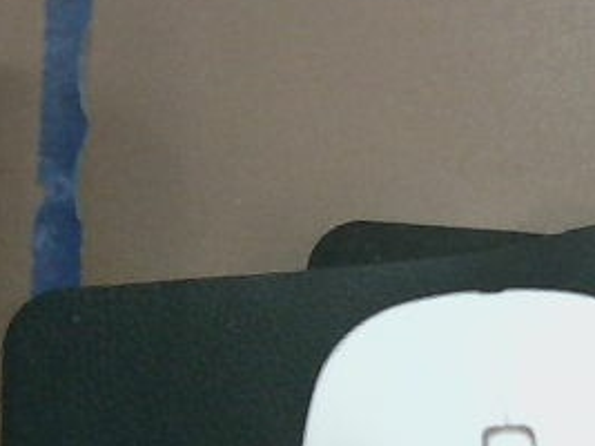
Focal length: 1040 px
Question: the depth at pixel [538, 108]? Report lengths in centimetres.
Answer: Looks like 22 cm.

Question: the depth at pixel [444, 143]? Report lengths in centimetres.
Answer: Looks like 22 cm.

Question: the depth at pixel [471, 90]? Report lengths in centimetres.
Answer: Looks like 22 cm.

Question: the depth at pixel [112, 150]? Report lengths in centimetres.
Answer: Looks like 23 cm.

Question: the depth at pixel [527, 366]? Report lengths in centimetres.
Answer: Looks like 15 cm.

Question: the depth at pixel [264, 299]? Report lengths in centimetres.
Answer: Looks like 21 cm.

